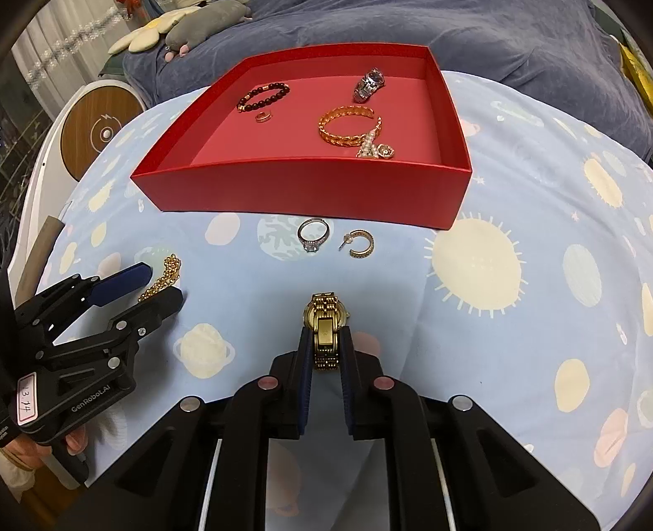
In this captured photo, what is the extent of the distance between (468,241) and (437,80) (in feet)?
0.505

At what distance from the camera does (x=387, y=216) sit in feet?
0.488

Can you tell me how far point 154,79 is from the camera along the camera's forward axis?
2.300ft

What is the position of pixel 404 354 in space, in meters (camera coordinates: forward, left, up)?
(0.119, -0.039, -0.044)

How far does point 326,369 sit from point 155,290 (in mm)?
141

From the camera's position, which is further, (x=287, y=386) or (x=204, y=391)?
(x=204, y=391)

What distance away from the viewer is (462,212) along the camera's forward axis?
5.90 inches

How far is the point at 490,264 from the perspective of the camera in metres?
0.131

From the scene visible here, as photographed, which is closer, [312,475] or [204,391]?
[312,475]

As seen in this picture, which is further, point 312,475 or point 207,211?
point 207,211

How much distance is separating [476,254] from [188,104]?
457mm

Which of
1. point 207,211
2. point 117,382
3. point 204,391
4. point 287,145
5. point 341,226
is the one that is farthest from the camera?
point 287,145

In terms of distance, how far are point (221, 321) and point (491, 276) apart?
0.535 feet

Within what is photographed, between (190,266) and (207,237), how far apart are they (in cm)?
2.5

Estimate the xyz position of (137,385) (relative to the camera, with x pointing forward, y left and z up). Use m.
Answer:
(0.130, 0.134, -0.084)

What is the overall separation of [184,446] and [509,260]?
0.179m

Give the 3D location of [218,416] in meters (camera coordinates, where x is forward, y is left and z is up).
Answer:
(0.066, 0.034, -0.048)

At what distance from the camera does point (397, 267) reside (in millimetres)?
141

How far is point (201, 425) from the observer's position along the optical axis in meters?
0.059

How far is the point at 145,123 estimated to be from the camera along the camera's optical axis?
0.352 metres

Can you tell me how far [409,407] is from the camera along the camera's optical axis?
2.59 inches

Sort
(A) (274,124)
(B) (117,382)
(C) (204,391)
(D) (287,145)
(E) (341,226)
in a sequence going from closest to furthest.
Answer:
(B) (117,382), (C) (204,391), (E) (341,226), (D) (287,145), (A) (274,124)

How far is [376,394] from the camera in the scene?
7.5 cm
